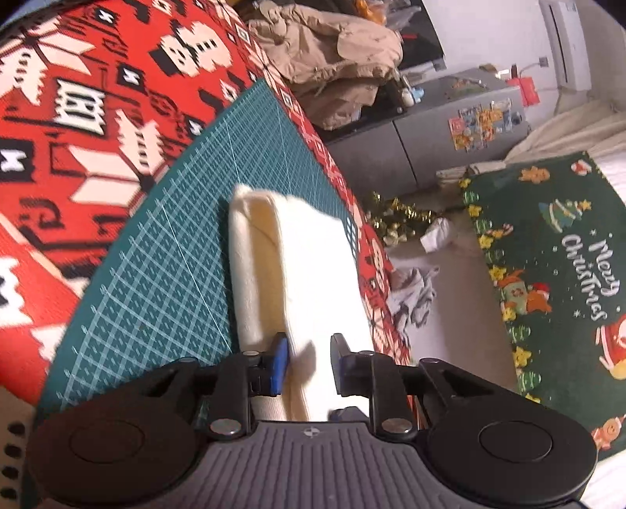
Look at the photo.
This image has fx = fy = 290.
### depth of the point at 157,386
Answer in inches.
2.9 in

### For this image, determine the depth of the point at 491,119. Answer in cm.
123.1 cm

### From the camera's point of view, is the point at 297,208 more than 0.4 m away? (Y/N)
N

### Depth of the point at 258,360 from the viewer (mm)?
101 mm

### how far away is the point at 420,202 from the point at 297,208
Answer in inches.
64.2 in

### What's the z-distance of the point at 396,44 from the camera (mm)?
777 mm

